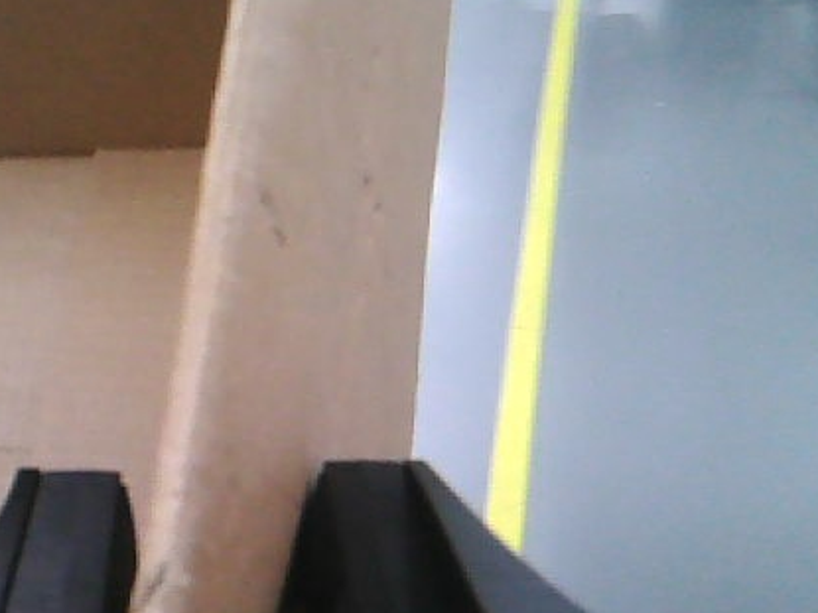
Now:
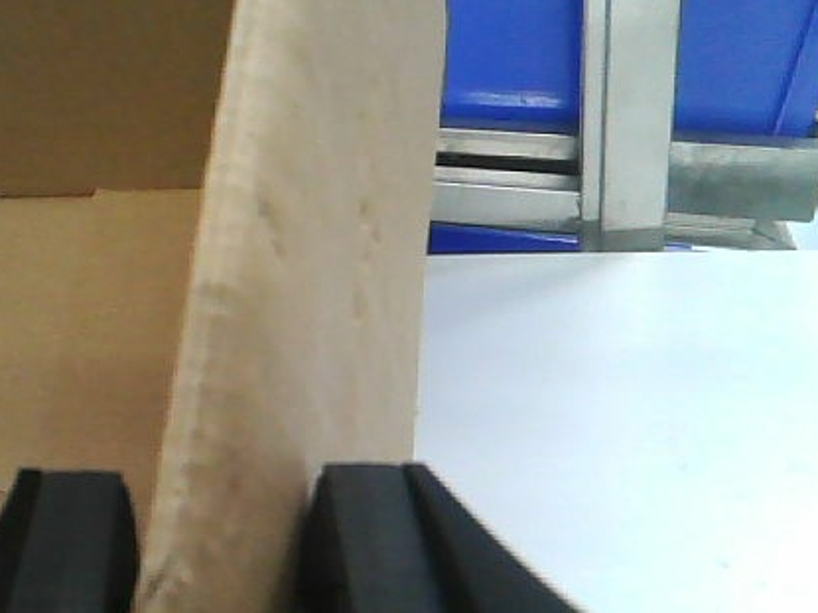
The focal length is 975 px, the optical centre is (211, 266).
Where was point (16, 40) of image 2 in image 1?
[28, 19]
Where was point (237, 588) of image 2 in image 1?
moved
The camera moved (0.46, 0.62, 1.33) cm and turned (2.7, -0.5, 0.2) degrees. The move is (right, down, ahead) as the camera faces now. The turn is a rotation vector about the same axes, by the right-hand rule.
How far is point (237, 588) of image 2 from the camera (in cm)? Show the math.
Match in image 1: it moved, so can't triangulate
Estimated depth ≈ 8.9 cm
